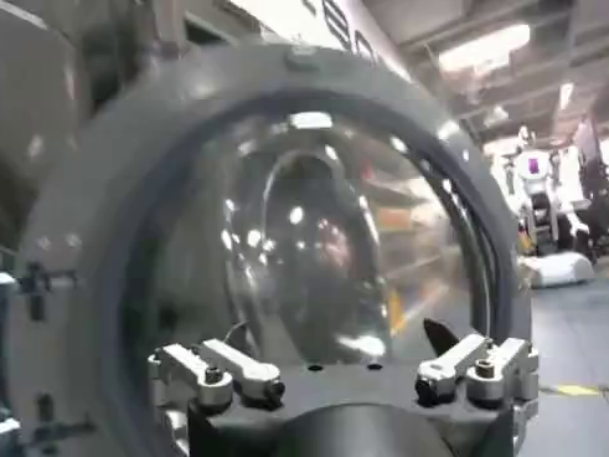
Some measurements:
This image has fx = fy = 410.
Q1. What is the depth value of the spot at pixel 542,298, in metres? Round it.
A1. Close to 3.6 m.

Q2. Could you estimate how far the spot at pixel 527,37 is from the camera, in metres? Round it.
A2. Approximately 5.9 m.

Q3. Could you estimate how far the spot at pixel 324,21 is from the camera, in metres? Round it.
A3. That's 3.6 m.

